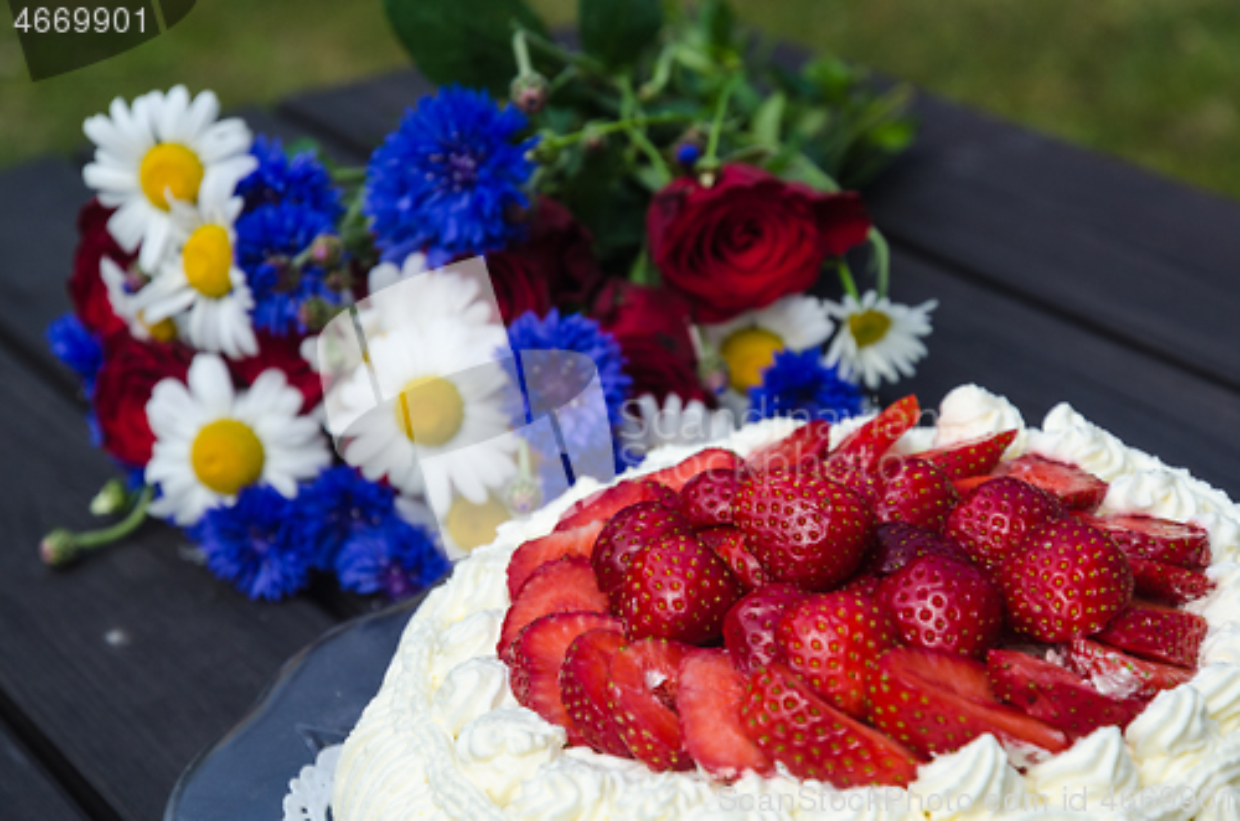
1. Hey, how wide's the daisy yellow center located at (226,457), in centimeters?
1.7 cm
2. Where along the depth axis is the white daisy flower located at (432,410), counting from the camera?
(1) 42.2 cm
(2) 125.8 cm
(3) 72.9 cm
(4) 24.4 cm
1
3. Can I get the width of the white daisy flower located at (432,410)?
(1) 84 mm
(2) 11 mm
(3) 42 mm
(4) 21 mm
3
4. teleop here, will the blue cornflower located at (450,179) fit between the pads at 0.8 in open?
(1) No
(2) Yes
1
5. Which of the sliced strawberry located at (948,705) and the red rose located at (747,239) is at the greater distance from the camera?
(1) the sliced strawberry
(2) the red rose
2
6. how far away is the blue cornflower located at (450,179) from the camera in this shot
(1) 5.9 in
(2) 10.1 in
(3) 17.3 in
3
